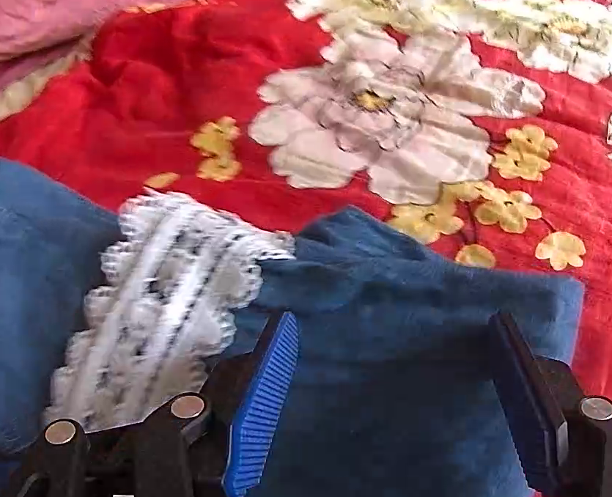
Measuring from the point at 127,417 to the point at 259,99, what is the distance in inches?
8.13

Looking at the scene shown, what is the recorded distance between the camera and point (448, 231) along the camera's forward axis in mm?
187

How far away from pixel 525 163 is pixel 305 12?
0.21 m

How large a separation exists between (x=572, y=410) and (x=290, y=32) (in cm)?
31.1

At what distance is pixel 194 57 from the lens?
1.081 ft

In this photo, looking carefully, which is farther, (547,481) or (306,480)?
(306,480)

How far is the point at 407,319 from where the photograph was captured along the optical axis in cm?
13.4

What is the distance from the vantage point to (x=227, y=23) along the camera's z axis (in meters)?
0.33

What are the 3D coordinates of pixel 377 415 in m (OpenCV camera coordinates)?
(0.019, 0.049, 0.125)

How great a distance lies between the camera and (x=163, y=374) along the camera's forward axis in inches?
5.76

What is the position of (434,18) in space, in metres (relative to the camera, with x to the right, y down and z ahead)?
(0.093, -0.176, 0.302)

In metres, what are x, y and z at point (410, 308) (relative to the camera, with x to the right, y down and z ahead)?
(0.032, 0.019, 0.135)

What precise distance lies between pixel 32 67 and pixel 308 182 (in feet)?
1.63

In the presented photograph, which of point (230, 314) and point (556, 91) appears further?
point (556, 91)

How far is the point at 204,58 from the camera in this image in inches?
12.72

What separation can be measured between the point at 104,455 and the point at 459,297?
0.353 ft

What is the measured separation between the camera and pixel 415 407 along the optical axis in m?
0.12

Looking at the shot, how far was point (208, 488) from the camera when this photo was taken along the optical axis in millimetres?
68

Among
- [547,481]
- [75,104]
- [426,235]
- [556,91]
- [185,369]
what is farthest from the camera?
[75,104]

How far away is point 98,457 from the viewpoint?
0.249 ft

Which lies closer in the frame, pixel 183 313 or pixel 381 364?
pixel 381 364

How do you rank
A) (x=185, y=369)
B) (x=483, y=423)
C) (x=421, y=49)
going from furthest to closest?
(x=421, y=49), (x=185, y=369), (x=483, y=423)

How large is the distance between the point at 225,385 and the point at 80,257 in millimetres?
141
